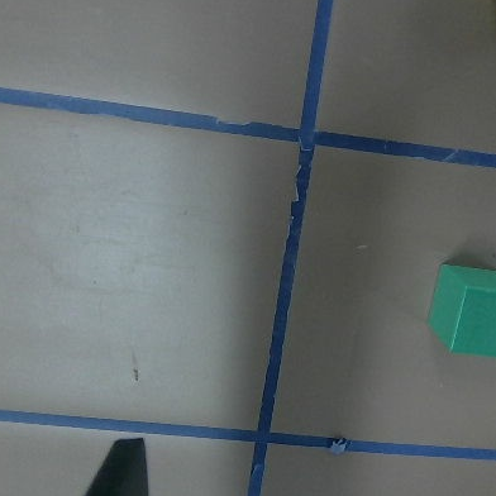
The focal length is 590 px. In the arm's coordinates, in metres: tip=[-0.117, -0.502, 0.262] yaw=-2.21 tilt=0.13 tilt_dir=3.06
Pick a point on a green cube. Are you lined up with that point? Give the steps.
Green cube: at (478, 314)
Going straight down, the gripper lands at: (268, 234)
Gap right in the picture: about 0.138 m
Gap up in the picture: about -0.050 m
Picture right, in the arm's axes = (cos(yaw), sin(yaw)) = (cos(-2.21), sin(-2.21)) = (-0.597, -0.803)
Picture up, in the arm's axes = (-sin(yaw), cos(yaw)) = (0.803, -0.597)
Move = gap right * picture right + gap up * picture up = 0.138 * (-0.597, -0.803) + (-0.050) * (0.803, -0.597) = (-0.123, -0.081) m
Target = tip + move = (-0.117, -0.502) + (-0.123, -0.081) = (-0.240, -0.583) m
Length of the move = sqrt((-0.123)^2 + (-0.081)^2) = 0.147 m
Lined up (within 0.02 m)? 0.147 >= 0.02, so no
